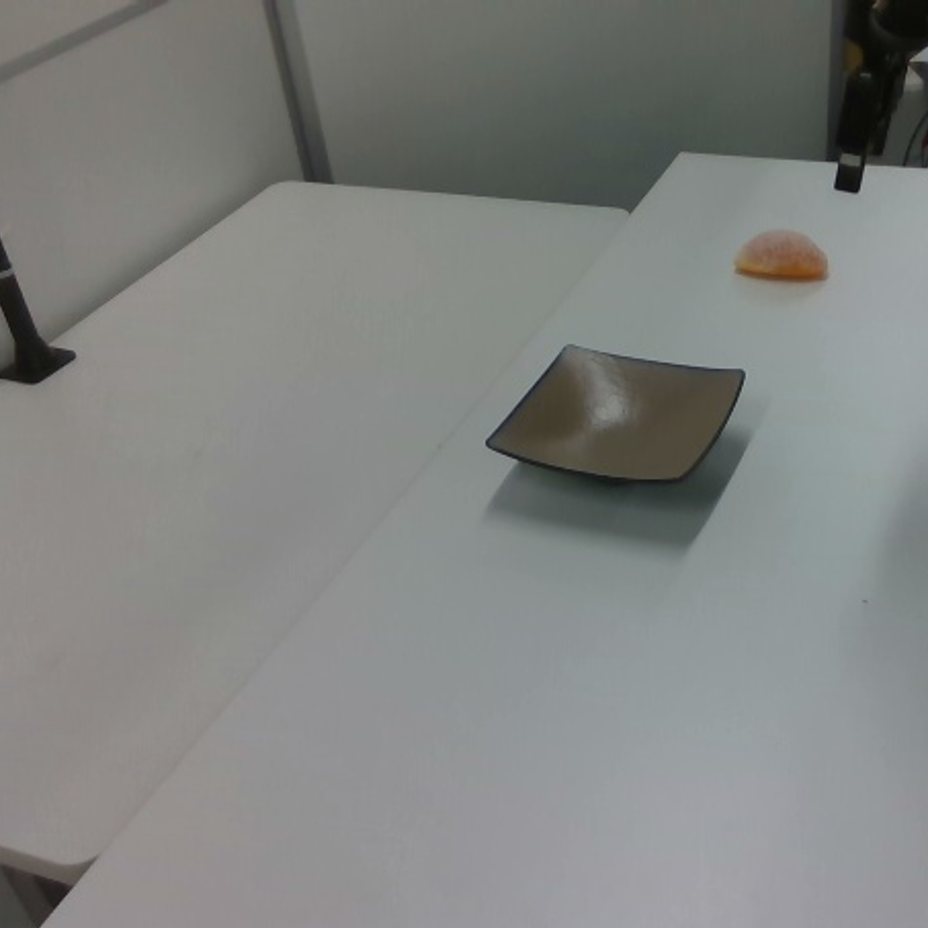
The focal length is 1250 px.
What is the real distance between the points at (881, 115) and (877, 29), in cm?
6.8
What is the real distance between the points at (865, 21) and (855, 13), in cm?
1.3
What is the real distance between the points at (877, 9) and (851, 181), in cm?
13.7
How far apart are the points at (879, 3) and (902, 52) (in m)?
0.04
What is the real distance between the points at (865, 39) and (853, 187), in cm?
11.8
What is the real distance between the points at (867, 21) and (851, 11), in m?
0.02
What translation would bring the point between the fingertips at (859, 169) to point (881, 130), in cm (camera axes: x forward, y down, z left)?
1.7, -3.9, -2.4
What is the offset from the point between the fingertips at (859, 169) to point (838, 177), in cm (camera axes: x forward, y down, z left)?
-4.1, 1.7, 2.6
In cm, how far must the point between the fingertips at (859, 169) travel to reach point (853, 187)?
5.6
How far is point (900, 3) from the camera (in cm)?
97.9
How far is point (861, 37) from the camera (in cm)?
100.7
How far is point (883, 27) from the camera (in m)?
0.99
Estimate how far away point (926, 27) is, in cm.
99.9
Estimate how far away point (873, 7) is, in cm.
98.8
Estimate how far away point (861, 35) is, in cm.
100.6
